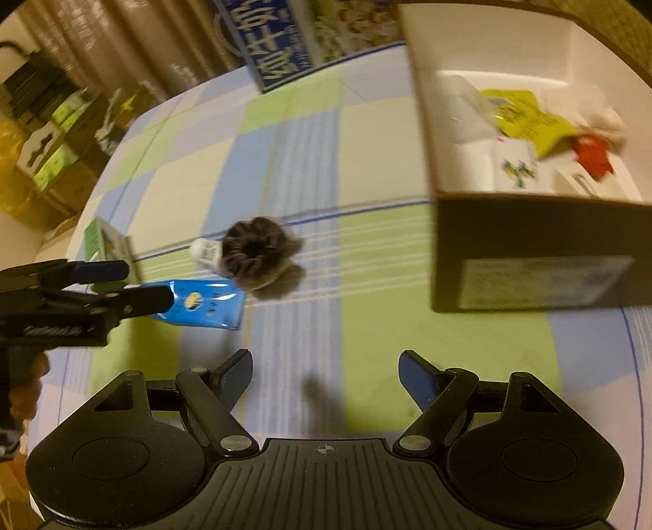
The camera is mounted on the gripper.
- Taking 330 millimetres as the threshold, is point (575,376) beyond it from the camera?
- no
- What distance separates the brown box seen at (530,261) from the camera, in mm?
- 123 millimetres
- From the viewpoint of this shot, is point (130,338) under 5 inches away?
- no
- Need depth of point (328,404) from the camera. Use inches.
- 7.6 inches
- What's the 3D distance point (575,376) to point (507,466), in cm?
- 16.9 centimetres
